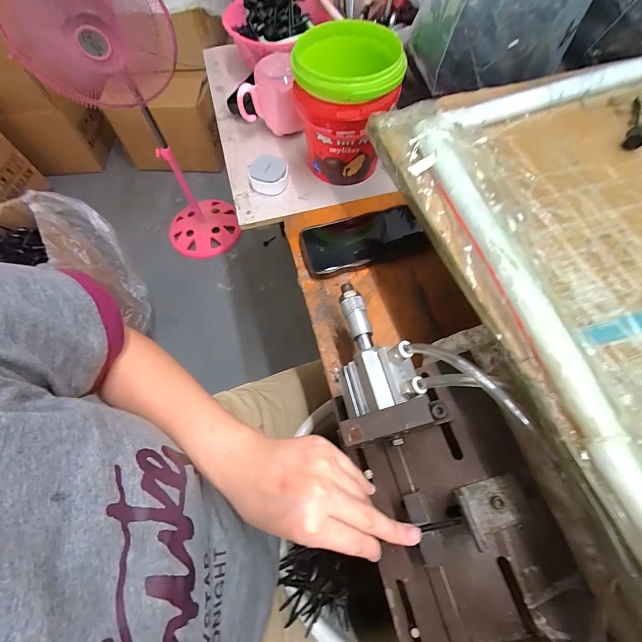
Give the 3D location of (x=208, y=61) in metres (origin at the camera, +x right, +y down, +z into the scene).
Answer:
(-0.225, -0.517, 0.652)

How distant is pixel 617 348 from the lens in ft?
0.748

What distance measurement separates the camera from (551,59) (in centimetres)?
38.2

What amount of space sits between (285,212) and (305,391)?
29.1 centimetres

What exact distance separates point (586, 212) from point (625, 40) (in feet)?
0.958

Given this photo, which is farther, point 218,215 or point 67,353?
point 218,215

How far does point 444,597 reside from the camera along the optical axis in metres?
0.261

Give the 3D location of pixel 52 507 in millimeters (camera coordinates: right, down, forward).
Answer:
(-131, 91, 159)

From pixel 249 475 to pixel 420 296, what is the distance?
0.286 meters

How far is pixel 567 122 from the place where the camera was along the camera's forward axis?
33.2 cm

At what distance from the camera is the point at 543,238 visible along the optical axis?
269 millimetres

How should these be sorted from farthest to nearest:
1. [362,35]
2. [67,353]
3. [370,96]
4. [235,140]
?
1. [235,140]
2. [362,35]
3. [370,96]
4. [67,353]

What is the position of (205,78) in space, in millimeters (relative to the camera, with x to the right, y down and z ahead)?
(-462, -973, 1310)

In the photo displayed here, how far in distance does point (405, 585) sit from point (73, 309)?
0.346m

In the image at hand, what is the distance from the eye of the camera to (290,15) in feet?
1.814

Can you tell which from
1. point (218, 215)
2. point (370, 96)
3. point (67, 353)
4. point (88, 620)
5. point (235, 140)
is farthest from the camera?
point (218, 215)

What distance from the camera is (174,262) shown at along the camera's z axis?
1336mm

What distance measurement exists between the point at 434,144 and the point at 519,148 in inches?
3.40

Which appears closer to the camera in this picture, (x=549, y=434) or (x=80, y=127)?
(x=549, y=434)

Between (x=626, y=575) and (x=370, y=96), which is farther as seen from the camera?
(x=370, y=96)

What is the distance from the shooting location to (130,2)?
75.3cm

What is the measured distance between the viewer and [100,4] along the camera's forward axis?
0.686 meters

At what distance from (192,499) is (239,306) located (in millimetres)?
1109
